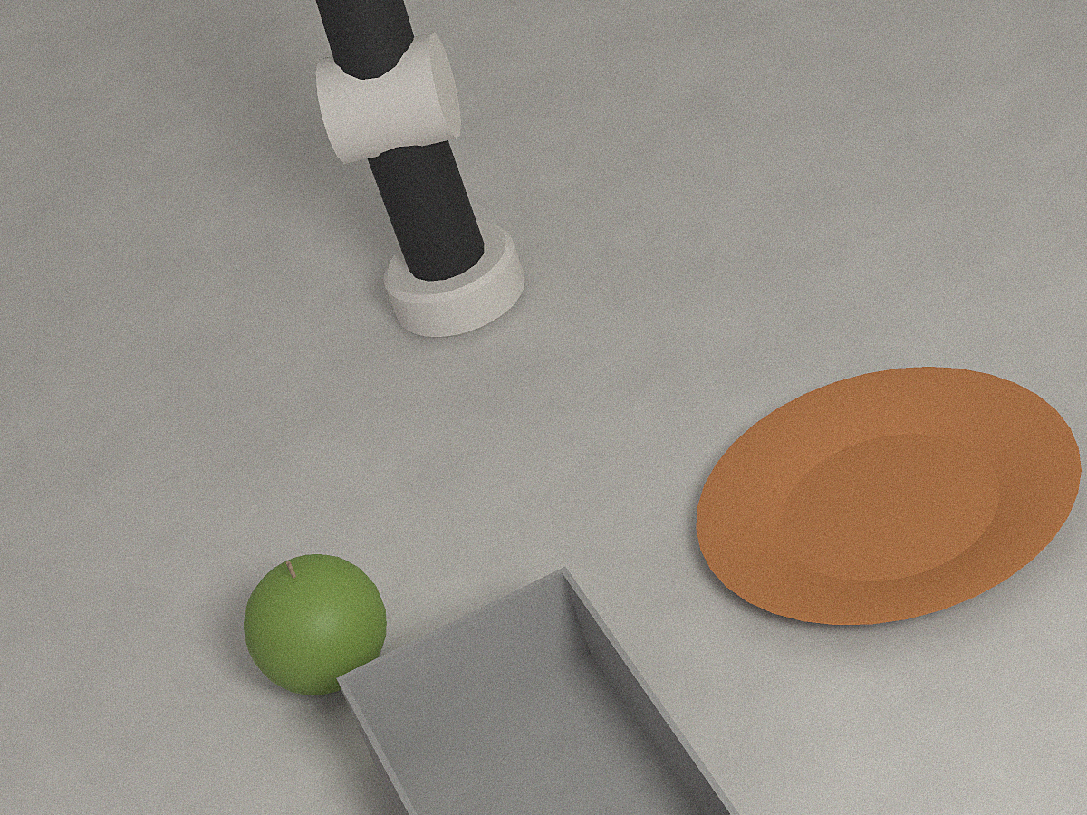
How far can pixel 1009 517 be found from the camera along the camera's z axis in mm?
1370

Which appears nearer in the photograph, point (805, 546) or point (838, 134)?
point (805, 546)

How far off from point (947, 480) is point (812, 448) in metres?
0.085

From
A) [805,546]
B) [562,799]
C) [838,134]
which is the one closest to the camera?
[562,799]

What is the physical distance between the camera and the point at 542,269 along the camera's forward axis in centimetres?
169.3

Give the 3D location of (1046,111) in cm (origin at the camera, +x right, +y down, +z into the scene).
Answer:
(32.7, -19.2, 167.6)

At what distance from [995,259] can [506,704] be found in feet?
1.417

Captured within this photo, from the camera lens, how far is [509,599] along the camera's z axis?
4.411 ft

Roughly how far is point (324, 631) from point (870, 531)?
0.299 m

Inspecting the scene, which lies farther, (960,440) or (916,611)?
(960,440)

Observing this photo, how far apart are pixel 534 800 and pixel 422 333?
17.23 inches

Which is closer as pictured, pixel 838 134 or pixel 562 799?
pixel 562 799

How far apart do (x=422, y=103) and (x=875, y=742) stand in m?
0.510

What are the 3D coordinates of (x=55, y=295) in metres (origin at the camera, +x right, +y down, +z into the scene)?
(-0.347, -0.080, 1.837)

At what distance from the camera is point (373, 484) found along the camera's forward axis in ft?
5.115

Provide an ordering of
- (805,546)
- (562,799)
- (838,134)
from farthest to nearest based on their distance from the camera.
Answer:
(838,134)
(805,546)
(562,799)

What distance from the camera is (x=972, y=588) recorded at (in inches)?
52.16

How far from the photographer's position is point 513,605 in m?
1.347

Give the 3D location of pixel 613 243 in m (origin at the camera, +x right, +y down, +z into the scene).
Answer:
(0.046, -0.108, 1.694)

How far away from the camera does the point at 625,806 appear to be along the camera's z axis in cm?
128.8

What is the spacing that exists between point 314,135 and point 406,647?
67.4cm

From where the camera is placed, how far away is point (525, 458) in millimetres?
1538

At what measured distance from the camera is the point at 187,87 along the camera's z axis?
2.034 metres
